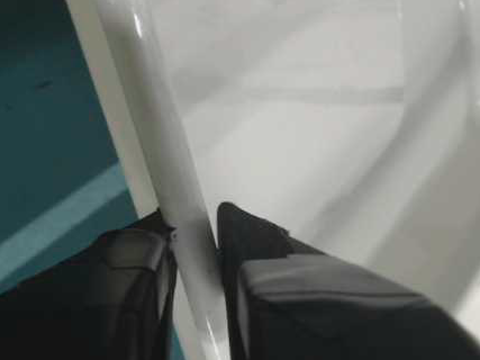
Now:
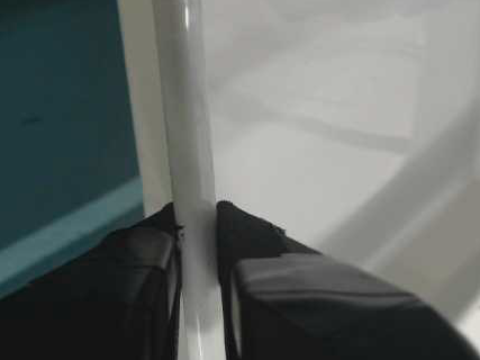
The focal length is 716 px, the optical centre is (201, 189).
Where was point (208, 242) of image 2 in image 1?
moved
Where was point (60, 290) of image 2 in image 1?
on the gripper
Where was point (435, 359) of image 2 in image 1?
on the gripper
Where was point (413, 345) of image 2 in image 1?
on the gripper
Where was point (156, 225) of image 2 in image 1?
on the gripper
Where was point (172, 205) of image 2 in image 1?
moved
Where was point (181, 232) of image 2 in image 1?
moved
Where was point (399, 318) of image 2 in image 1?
on the gripper
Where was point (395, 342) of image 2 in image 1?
on the gripper
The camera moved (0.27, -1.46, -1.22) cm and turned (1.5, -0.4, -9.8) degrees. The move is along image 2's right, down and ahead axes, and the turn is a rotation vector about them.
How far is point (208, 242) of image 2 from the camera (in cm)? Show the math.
Match in image 1: it moved, so can't triangulate
Depth ≈ 15.0 cm
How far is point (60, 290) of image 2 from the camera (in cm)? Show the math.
Match in image 1: it moves with the camera, so can't triangulate
Depth ≈ 10.2 cm
